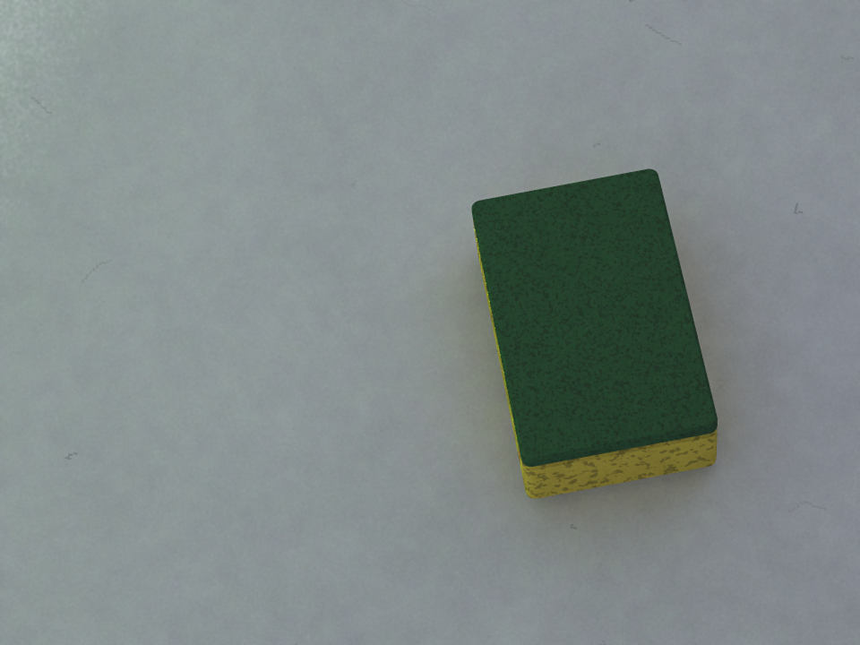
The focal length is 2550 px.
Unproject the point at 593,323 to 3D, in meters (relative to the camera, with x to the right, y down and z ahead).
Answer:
(0.054, 0.000, 0.847)

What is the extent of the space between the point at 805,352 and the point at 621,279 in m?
0.071

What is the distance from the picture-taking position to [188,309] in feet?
2.955

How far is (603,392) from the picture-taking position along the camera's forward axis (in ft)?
2.740

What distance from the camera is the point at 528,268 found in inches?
33.82

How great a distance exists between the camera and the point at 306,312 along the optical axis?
89.6cm

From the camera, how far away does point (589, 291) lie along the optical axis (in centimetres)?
85.3

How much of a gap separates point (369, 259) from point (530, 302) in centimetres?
7.7

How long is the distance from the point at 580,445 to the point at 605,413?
14 millimetres

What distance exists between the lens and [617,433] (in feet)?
2.717

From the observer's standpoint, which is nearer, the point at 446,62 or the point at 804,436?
the point at 804,436

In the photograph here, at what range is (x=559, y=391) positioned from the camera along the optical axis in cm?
83.7

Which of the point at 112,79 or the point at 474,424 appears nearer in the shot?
the point at 474,424

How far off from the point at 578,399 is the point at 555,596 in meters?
0.065

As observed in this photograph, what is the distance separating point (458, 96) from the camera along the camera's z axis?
93.2 centimetres

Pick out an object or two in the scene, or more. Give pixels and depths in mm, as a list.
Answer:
- sponge (595, 334): 845 mm

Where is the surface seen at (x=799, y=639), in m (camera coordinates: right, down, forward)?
(0.120, 0.102, 0.825)
